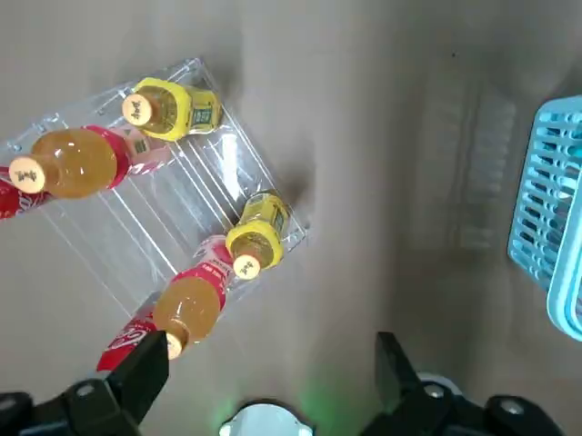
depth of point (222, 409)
~71.7 centimetres
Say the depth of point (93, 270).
~62.9 centimetres
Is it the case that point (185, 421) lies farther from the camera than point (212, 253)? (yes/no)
Yes
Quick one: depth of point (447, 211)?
~56.9 centimetres
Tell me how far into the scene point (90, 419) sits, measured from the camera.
~8.2 centimetres
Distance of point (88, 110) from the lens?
~53.3 centimetres
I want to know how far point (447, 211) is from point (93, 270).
~62.1 centimetres
